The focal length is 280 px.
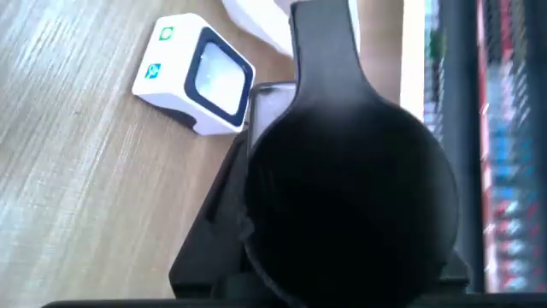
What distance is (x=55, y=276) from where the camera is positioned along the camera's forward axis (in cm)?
22.6

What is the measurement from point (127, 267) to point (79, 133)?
140 millimetres

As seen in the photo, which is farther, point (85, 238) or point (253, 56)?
point (253, 56)

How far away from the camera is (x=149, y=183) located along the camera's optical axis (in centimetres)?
30.0

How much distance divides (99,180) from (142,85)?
0.097 meters

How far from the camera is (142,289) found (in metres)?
0.295

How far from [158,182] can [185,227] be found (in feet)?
0.238

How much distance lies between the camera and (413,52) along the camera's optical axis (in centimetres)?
32.0

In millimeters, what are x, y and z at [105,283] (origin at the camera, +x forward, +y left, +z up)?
(262, 157, -124)

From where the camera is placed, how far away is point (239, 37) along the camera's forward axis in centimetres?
43.4

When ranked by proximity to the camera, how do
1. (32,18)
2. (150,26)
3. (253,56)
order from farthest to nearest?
(253,56) > (150,26) > (32,18)

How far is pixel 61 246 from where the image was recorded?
229 millimetres

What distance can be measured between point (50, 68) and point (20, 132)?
0.176ft

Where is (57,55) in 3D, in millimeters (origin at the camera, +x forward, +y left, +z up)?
(220, 169, 77)

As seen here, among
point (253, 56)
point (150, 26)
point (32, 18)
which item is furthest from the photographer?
point (253, 56)

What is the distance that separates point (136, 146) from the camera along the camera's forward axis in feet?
0.937

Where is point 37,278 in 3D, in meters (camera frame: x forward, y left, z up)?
(0.216, 0.182, -0.098)

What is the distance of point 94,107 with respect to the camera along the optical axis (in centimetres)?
24.8

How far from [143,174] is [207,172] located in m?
0.099

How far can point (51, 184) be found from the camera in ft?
0.726

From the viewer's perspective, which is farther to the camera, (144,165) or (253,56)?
(253,56)

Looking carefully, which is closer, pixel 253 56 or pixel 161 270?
pixel 161 270

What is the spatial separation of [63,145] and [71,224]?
0.067m
